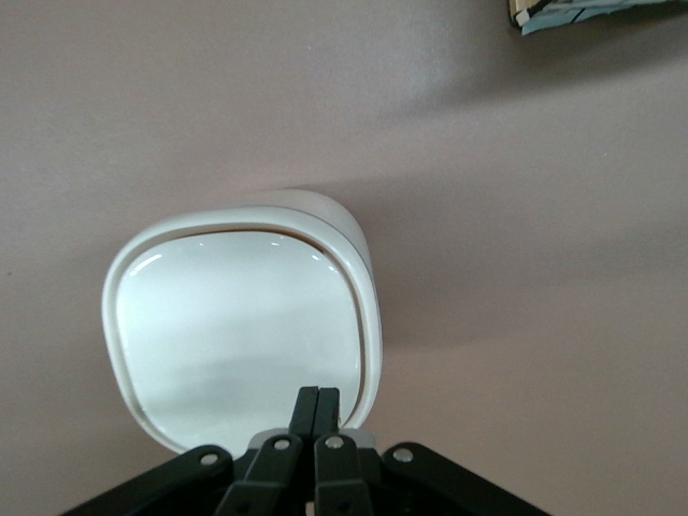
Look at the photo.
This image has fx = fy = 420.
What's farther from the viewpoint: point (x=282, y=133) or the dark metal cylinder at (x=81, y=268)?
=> No dark metal cylinder in this image.
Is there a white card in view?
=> No.
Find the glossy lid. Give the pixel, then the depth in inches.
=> (x=235, y=324), 7.5 in
